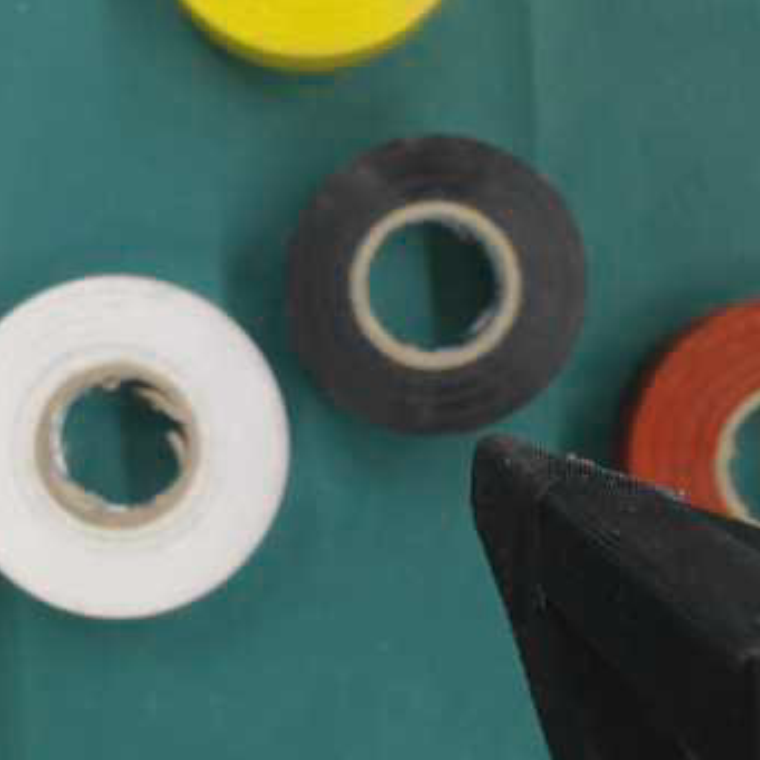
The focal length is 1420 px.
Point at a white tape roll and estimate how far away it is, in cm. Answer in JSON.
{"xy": [96, 558], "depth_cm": 32.2}
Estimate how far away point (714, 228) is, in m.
0.335
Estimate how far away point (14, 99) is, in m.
0.339
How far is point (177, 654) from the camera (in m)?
0.343
